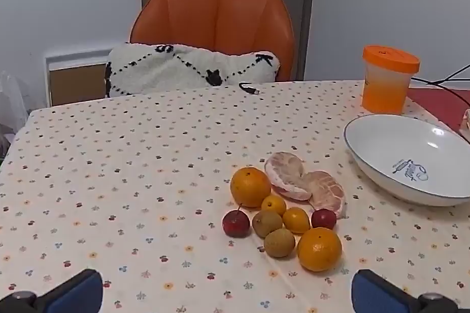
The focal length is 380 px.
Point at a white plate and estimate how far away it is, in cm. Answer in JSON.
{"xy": [423, 163], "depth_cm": 48.2}
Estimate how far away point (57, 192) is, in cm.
40.6
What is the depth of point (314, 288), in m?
0.311
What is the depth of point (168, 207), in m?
0.395
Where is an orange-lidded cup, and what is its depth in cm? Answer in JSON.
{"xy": [389, 67], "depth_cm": 56.6}
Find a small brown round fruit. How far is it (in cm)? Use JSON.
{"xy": [279, 243], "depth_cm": 33.0}
